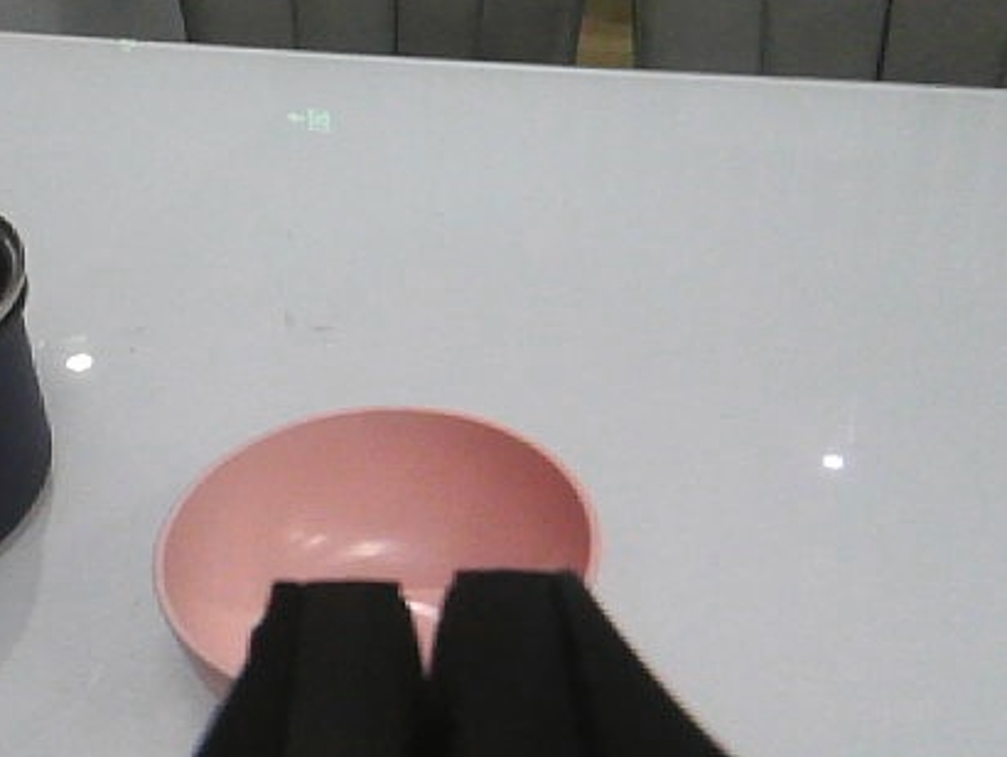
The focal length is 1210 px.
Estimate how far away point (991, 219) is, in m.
0.66
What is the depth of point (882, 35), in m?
1.20
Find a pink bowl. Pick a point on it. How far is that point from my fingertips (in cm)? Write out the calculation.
Where the fingertips would meet: at (429, 669), depth ≈ 11.7 cm
Pink bowl: at (401, 495), depth ≈ 42.6 cm
Forward = object depth − fingertip depth = 42.6 − 11.7 = 30.9 cm
Right of the fingertips ≈ -0.2 cm
Down from the fingertips ≈ 2.4 cm
Total distance = √(forward² + right² + down²) = √(30.9² + (-0.2)² + 2.4²) = 31.0 cm
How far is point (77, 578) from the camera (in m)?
0.44
